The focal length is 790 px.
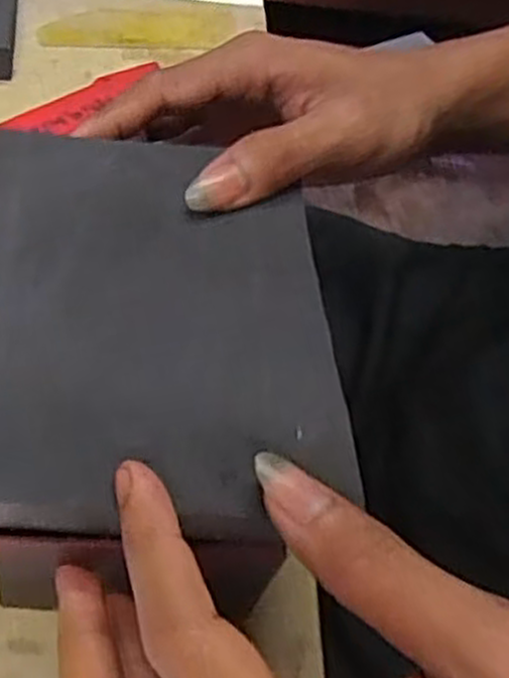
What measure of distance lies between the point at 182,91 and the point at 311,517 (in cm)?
16.8

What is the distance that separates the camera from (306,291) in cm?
25.5

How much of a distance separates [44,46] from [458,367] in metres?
0.297

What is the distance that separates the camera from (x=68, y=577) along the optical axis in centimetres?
22.4

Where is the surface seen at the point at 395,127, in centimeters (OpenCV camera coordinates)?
(4.9, -7.7, 29.2)

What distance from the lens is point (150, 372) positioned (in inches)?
8.97

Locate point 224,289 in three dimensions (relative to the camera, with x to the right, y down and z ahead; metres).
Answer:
(-0.010, -0.016, 0.248)

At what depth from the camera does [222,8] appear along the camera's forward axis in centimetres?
50.6

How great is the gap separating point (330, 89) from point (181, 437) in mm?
148

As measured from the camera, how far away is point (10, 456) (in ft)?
0.678

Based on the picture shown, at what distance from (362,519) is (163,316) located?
3.19 inches

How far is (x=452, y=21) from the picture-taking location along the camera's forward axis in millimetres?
1385

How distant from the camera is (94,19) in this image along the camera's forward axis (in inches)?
18.54

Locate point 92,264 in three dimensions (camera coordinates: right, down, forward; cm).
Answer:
(-5.2, -2.4, 24.7)

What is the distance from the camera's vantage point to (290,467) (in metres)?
0.212

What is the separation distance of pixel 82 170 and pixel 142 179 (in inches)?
0.85

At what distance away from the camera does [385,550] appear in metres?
0.197

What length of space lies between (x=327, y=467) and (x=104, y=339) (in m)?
0.073
